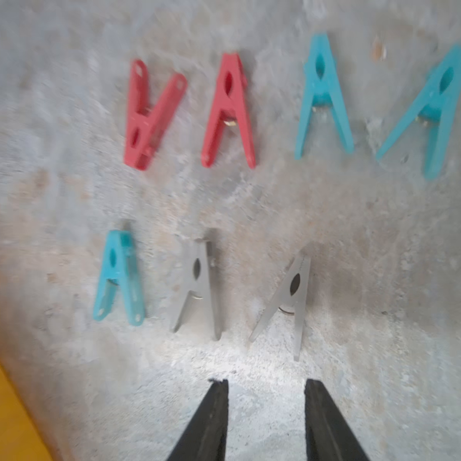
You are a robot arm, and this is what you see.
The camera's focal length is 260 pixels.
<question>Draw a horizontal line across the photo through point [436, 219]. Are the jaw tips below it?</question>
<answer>yes</answer>
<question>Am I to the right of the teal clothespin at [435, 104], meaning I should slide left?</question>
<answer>no</answer>
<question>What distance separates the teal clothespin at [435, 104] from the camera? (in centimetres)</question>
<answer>12</answer>
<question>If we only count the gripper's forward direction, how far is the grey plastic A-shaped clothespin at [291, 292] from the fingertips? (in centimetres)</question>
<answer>5</answer>
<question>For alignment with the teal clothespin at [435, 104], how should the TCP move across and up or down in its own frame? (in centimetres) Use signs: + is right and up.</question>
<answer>[8, 9]</answer>
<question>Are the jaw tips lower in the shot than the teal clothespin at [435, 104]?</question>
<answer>yes</answer>
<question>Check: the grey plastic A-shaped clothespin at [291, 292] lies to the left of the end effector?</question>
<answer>no</answer>
